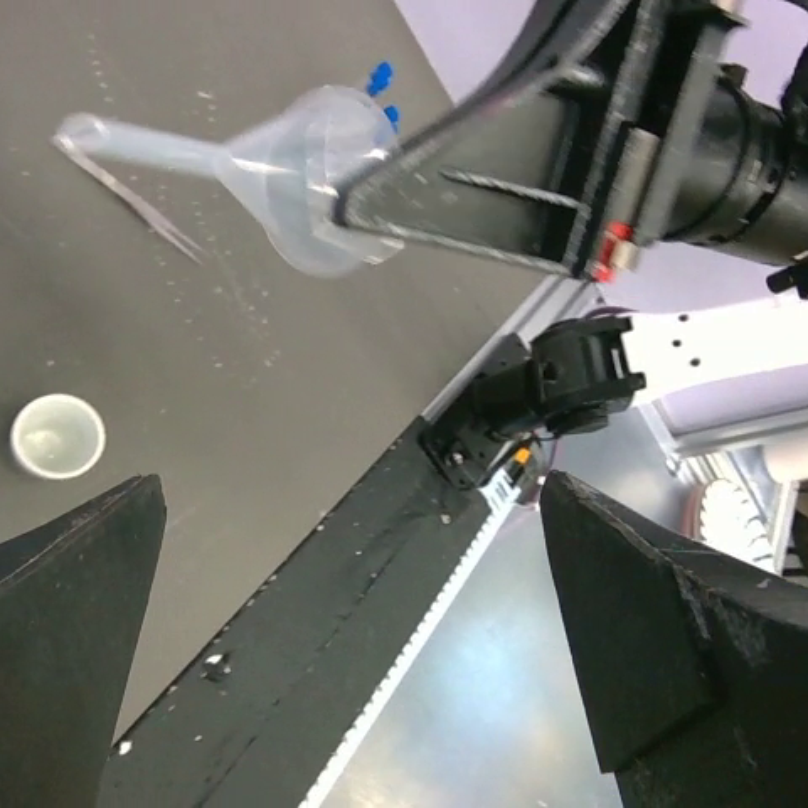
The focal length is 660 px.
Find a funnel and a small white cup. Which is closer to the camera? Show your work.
Funnel: pixel (287, 164), depth ≈ 20.8 cm
Small white cup: pixel (58, 433), depth ≈ 36.4 cm
Depths: 20.8 < 36.4
Answer: funnel
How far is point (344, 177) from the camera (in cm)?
21.4
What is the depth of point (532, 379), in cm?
55.1
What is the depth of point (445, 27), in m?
0.75
